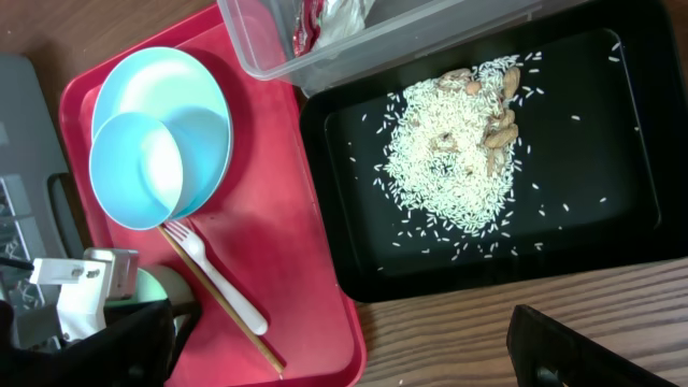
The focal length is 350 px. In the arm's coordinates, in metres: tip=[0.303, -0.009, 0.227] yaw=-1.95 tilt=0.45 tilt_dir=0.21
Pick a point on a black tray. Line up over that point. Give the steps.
Black tray: pixel (591, 161)
Going straight down, the gripper lands at: (407, 216)
Offset right in the image ≈ 0.144 m
Offset up in the image ≈ 0.051 m
Image right, in the arm's axes = (cos(yaw), sin(yaw)) = (cos(-1.95), sin(-1.95)) = (-0.370, -0.929)
Image up, in the arm's axes = (-sin(yaw), cos(yaw)) = (0.929, -0.370)
Move = offset right × image right + offset up × image up = 0.144 × (-0.370, -0.929) + 0.051 × (0.929, -0.370) = (-0.006, -0.153) m
New position = tip + move = (0.303, -0.009) + (-0.006, -0.153) = (0.297, -0.162) m
Distance to move = √((-0.006)² + (-0.153)²) = 0.153 m
Lined up before moving (within 0.02 m)? 0.153 ≥ 0.02, so no
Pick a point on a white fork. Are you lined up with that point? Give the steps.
White fork: pixel (185, 237)
Going straight down, the gripper lands at: (407, 216)
Offset right in the image ≈ -0.243 m
Offset up in the image ≈ -0.033 m
Image right, in the arm's axes = (cos(yaw), sin(yaw)) = (cos(-1.95), sin(-1.95)) = (-0.370, -0.929)
Image up, in the arm's axes = (-sin(yaw), cos(yaw)) = (0.929, -0.370)
Move = offset right × image right + offset up × image up = -0.243 × (-0.370, -0.929) + (-0.033) × (0.929, -0.370) = (0.059, 0.238) m
New position = tip + move = (0.303, -0.009) + (0.059, 0.238) = (0.362, 0.229) m
Distance to move = √(0.059² + 0.238²) = 0.245 m
Lined up (within 0.02 m)? 0.245 ≥ 0.02, so no
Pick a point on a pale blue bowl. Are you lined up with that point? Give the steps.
Pale blue bowl: pixel (161, 85)
Going straight down, the gripper lands at: (407, 216)
Offset right in the image ≈ -0.267 m
Offset up in the image ≈ 0.133 m
Image right, in the arm's axes = (cos(yaw), sin(yaw)) = (cos(-1.95), sin(-1.95)) = (-0.370, -0.929)
Image up, in the arm's axes = (-sin(yaw), cos(yaw)) = (0.929, -0.370)
Move = offset right × image right + offset up × image up = -0.267 × (-0.370, -0.929) + 0.133 × (0.929, -0.370) = (0.222, 0.199) m
New position = tip + move = (0.303, -0.009) + (0.222, 0.199) = (0.525, 0.190) m
Distance to move = √(0.222² + 0.199²) = 0.298 m
Lined up (within 0.02 m)? 0.298 ≥ 0.02, so no
